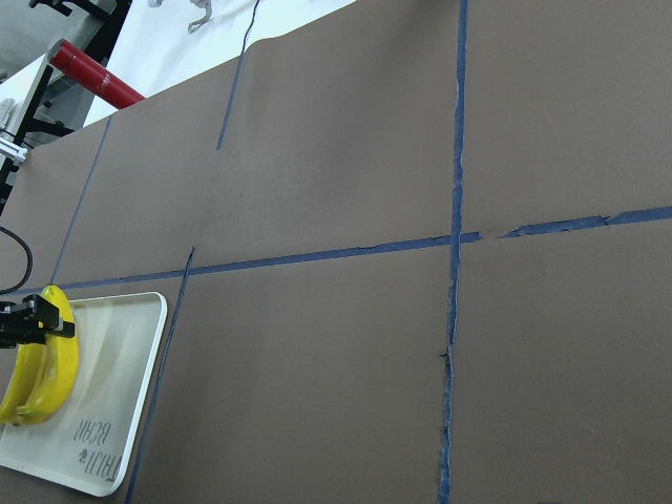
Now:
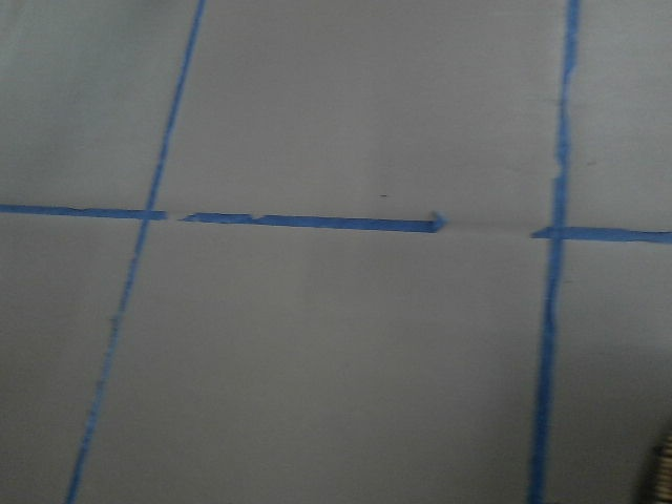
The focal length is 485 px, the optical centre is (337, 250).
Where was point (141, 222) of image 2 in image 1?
[450, 247]
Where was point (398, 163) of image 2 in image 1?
out of view
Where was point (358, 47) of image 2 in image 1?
out of view
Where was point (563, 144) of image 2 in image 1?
out of view
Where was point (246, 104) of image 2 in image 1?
[553, 106]
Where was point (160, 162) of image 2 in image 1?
[457, 184]
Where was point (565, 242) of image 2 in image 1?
out of view
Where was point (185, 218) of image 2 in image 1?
[508, 234]
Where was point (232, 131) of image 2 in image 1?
[543, 135]
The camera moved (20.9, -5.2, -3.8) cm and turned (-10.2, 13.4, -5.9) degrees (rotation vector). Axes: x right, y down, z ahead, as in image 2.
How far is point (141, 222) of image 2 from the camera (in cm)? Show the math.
In image 1: (450, 247)
Lens distortion: small
With the camera's turn undone = (450, 247) rotated by (10.2, -13.4, 5.9) degrees = (339, 166)
Disparity in x = 339 - 141 = 198 px
Pixels from centre = 339 - 337 = 2 px
Depth = (focal length * move right - pixels from centre * move ahead) / disparity = (485 * 20.9 - 2 * (-3.8)) / 198 = (10136.5 - (-7.6)) / 198 = 10144.1 / 198 = 51.2 cm
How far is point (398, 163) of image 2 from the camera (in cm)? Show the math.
In image 1: out of view, so can't triangulate
Depth ~ 43.3 cm
